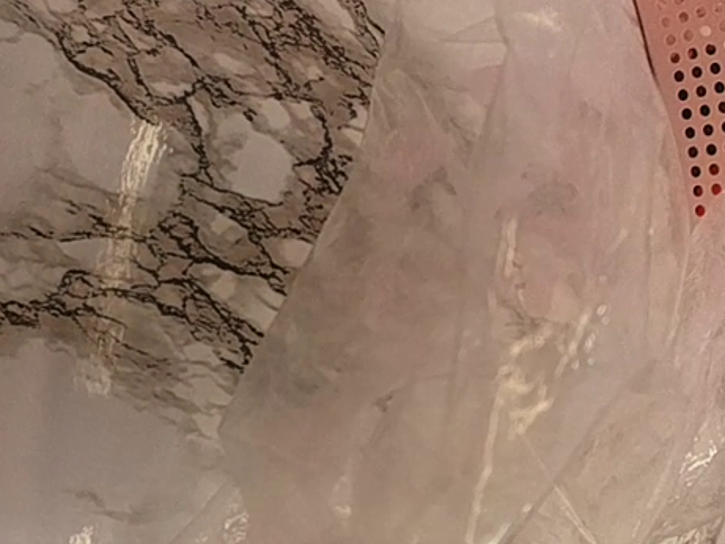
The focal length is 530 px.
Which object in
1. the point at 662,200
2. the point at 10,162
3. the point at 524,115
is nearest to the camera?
the point at 10,162

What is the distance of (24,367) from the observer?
113mm

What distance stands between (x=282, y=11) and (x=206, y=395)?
4.90 inches

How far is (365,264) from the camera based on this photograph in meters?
0.178

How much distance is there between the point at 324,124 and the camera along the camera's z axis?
17.1 cm

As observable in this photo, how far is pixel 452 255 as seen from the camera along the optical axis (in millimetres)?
206

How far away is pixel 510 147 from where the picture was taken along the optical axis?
0.780ft

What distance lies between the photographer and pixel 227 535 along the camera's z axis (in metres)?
0.144

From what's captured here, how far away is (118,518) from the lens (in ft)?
0.408

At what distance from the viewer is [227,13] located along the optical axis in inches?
5.88

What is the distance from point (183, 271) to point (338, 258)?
2.08 inches

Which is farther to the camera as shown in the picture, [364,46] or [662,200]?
[662,200]

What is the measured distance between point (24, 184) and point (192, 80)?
5.7cm

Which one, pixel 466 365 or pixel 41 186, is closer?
pixel 41 186

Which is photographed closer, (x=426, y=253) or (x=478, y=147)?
(x=426, y=253)

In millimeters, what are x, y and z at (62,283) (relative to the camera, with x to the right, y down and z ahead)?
(-76, 2, 120)

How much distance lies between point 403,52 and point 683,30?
27.9cm

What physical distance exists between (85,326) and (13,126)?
0.183ft

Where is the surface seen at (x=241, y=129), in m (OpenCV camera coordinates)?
(-0.036, -0.043, 0.152)

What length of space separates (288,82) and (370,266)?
0.067m

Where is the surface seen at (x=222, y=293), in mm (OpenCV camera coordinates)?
(-40, 6, 148)

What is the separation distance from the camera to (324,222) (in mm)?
170

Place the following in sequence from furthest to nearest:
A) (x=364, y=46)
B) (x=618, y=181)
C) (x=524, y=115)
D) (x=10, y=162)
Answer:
(x=618, y=181)
(x=524, y=115)
(x=364, y=46)
(x=10, y=162)
